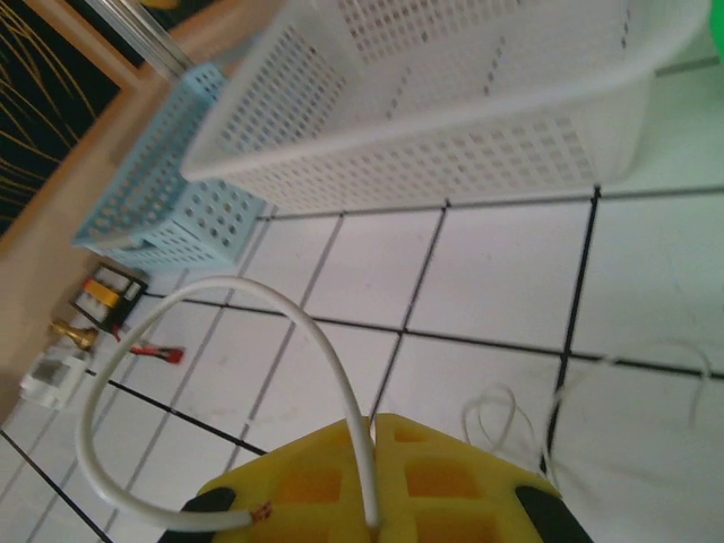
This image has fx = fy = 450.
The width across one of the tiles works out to 3.7 inches.
